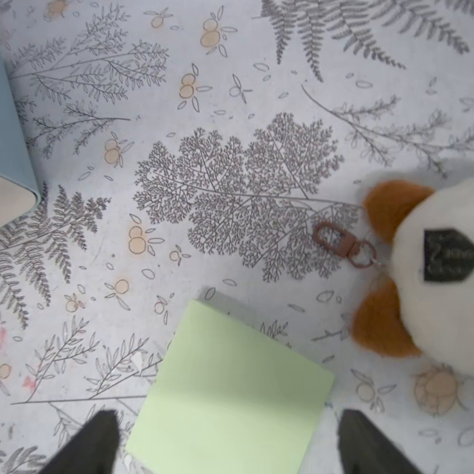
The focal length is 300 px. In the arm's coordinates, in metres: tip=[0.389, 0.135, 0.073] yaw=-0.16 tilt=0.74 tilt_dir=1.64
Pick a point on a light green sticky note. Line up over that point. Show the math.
Light green sticky note: at (233, 405)
Spot straight below the gripper: (252, 395)
Error right in the picture ≈ -0.009 m
Error up in the picture ≈ -0.005 m
Picture right, in the arm's axes = (cos(yaw), sin(yaw)) = (cos(-0.16), sin(-0.16)) = (0.987, -0.159)
Picture up, in the arm's axes = (-sin(yaw), cos(yaw)) = (0.159, 0.987)
Move = error right × picture right + error up × picture up = -0.009 × (0.987, -0.159) + (-0.005) × (0.159, 0.987) = (-0.010, -0.004) m
New position = tip + move = (0.389, 0.135) + (-0.010, -0.004) = (0.379, 0.131) m
Length of the move = √((-0.010)² + (-0.004)²) = 0.011 m
Lined up before the move (within 0.02 m)? 0.011 < 0.02, so yes
